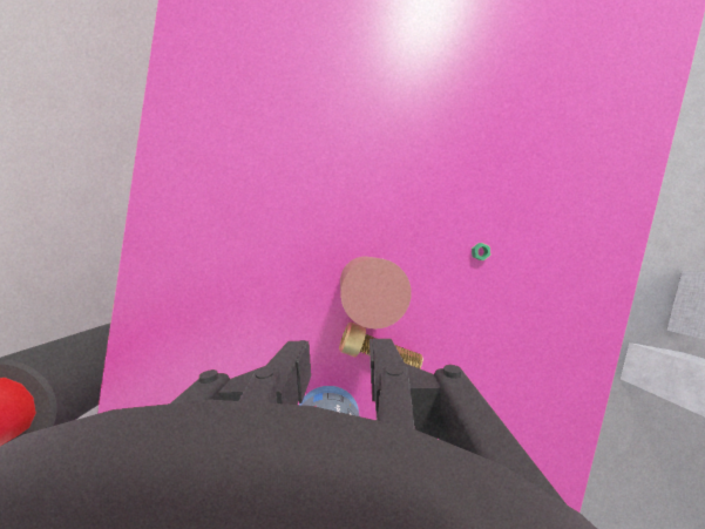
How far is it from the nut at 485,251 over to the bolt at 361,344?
Around 16cm.
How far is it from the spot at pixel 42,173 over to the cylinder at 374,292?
Around 49cm.
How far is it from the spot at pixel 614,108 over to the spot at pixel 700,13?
Around 14cm.
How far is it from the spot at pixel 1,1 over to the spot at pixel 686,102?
Around 199cm.
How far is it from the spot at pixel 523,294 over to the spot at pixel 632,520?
Around 183cm.
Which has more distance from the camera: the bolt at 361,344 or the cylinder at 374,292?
It would be the bolt.
